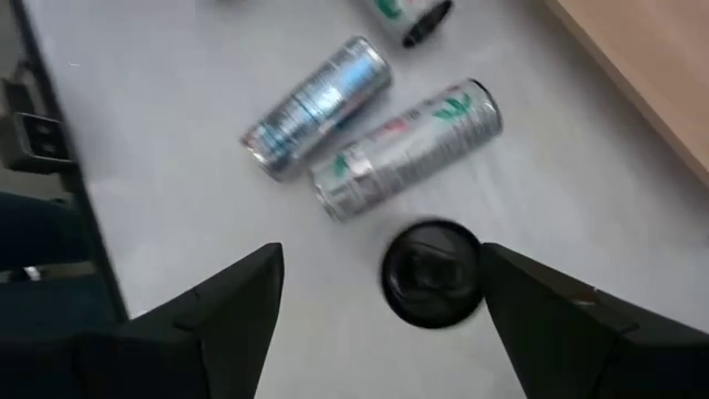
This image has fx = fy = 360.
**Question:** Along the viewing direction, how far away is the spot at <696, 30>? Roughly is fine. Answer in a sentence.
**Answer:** The camera sees the spot at <696, 30> at a depth of 11 inches.

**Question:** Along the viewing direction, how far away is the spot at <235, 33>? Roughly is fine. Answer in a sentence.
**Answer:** The camera sees the spot at <235, 33> at a depth of 14 inches.

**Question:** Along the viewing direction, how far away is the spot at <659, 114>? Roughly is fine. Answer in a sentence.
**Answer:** The camera sees the spot at <659, 114> at a depth of 11 inches.

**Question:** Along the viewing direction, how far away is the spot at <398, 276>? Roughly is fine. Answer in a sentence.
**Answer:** The camera sees the spot at <398, 276> at a depth of 7 inches.

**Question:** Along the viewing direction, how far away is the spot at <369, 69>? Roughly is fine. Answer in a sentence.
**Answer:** The camera sees the spot at <369, 69> at a depth of 11 inches.

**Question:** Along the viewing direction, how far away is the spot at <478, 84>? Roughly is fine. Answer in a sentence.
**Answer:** The camera sees the spot at <478, 84> at a depth of 11 inches.

